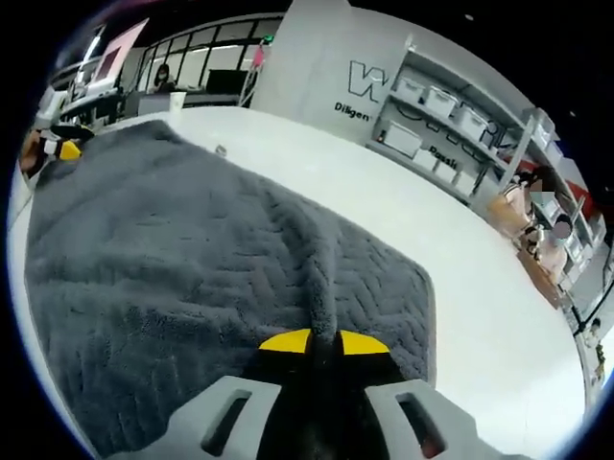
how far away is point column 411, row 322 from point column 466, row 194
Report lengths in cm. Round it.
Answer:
around 245 centimetres
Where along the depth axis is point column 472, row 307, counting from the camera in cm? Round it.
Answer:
around 20 centimetres
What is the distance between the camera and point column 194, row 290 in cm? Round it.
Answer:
around 11 centimetres
